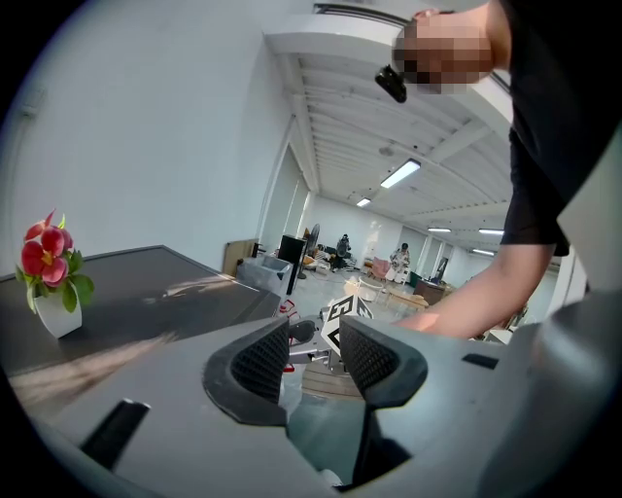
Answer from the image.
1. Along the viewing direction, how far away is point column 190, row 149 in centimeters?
Approximately 57 centimeters.
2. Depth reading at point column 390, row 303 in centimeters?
Approximately 349 centimeters.
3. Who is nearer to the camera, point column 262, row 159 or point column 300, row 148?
Point column 262, row 159.
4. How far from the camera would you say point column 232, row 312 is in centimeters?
Approximately 25 centimeters.
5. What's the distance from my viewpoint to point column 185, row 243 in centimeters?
Approximately 76 centimeters.
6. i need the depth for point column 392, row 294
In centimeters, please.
Approximately 304 centimeters.
